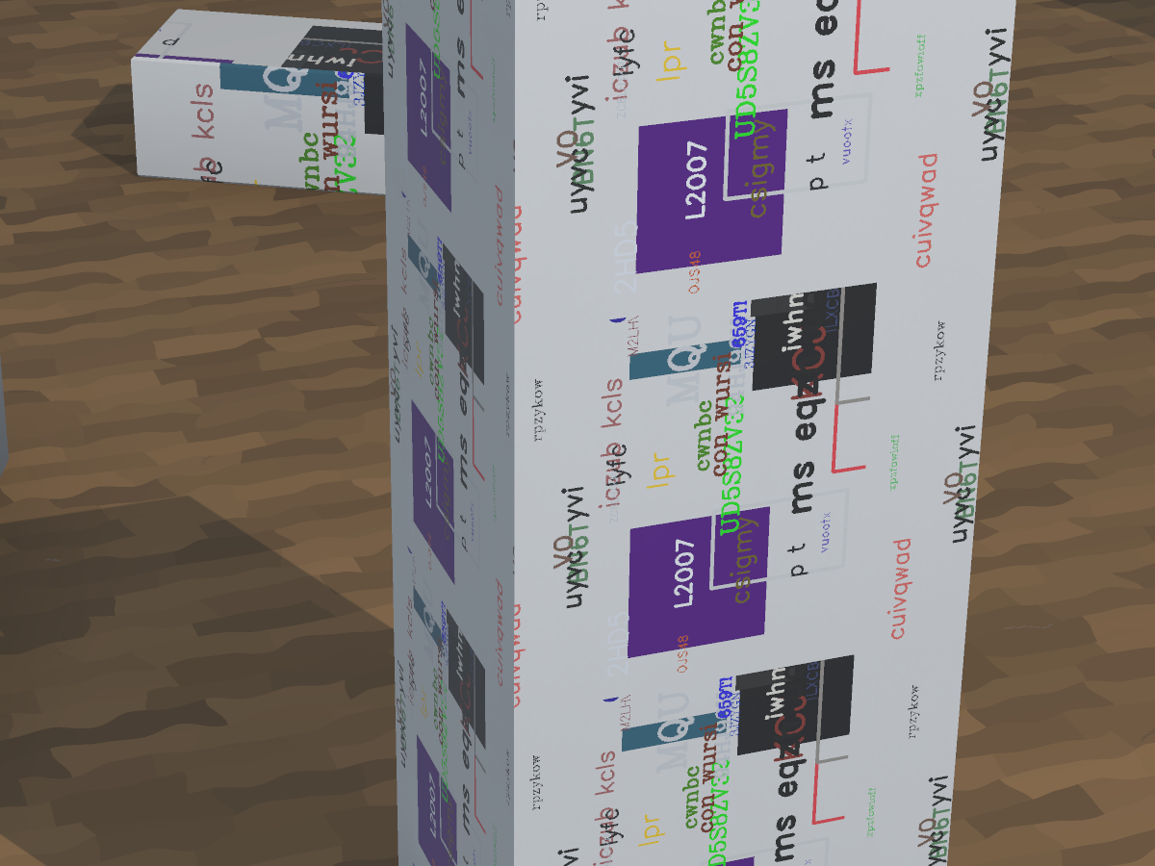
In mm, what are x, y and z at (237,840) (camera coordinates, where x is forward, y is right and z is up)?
(569, -64, -77)

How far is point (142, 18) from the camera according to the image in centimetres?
99.0

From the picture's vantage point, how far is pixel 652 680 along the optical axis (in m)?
0.449

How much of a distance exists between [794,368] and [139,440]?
0.315 metres

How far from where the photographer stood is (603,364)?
422 mm

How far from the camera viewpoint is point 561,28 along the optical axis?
0.398m

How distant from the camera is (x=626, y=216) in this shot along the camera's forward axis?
413 millimetres

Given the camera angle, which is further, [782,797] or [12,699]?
[12,699]

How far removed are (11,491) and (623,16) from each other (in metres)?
0.331

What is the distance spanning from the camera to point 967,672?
627mm

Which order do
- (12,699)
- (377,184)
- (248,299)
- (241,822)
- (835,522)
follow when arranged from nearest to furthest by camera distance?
(835,522) → (241,822) → (12,699) → (248,299) → (377,184)

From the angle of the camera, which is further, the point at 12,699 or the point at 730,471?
the point at 12,699

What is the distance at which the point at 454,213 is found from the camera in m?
0.435

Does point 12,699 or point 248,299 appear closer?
point 12,699

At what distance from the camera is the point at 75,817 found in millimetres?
575

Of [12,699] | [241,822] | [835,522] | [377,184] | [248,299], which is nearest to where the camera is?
[835,522]

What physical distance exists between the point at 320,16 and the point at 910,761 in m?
0.571

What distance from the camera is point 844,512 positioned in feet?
1.469

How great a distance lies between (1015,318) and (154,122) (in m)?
0.253

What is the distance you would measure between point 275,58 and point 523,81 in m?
0.462

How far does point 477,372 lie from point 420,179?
34mm

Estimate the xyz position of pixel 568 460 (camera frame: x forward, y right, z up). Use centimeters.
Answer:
(42.7, -0.1, -0.4)

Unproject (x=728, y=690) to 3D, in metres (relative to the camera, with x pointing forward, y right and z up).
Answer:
(0.455, 0.023, -0.039)
